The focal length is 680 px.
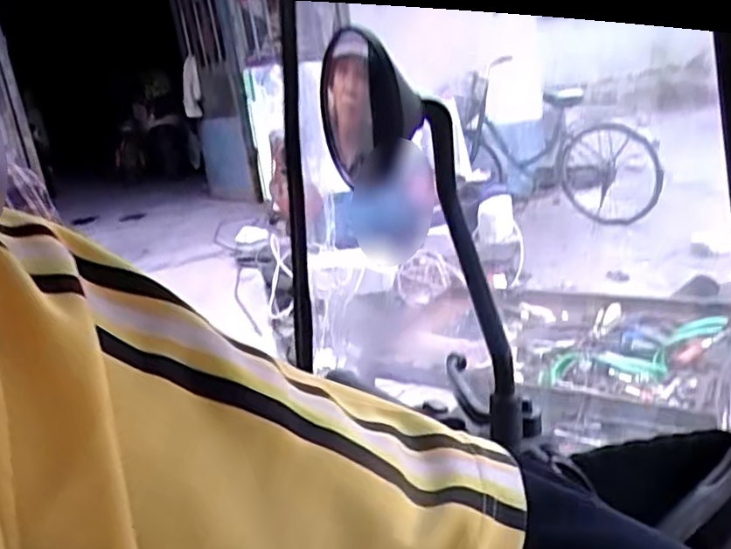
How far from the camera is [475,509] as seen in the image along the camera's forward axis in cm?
24.8

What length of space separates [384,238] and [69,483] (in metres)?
2.40

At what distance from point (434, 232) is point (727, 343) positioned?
1680mm

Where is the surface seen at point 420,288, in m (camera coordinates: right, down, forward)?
(0.212, 0.052, 2.651)

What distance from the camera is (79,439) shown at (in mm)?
194

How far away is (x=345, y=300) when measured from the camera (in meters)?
2.63

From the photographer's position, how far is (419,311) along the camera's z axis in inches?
94.43

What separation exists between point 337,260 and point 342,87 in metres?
2.07

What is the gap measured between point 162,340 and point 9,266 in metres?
0.05

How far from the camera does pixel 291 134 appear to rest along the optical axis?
17.13 inches

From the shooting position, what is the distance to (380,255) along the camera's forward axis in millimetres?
2669

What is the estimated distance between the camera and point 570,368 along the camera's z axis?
3.823 ft

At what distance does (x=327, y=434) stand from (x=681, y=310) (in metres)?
1.16

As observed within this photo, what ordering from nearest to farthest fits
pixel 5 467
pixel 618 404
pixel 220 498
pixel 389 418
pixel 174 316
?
1. pixel 5 467
2. pixel 220 498
3. pixel 174 316
4. pixel 389 418
5. pixel 618 404

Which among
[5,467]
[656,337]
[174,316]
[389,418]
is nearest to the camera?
[5,467]

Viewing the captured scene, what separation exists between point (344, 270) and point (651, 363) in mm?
1548

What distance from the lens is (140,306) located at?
0.23 meters

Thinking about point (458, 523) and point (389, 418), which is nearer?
point (458, 523)

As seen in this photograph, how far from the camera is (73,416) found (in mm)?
194

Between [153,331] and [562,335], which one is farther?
[562,335]

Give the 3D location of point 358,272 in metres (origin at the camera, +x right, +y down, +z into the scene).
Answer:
(-0.028, -0.008, 2.583)

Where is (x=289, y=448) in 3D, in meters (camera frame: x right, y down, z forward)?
(-0.025, 0.056, 0.222)

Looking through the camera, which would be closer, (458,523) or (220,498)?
(220,498)
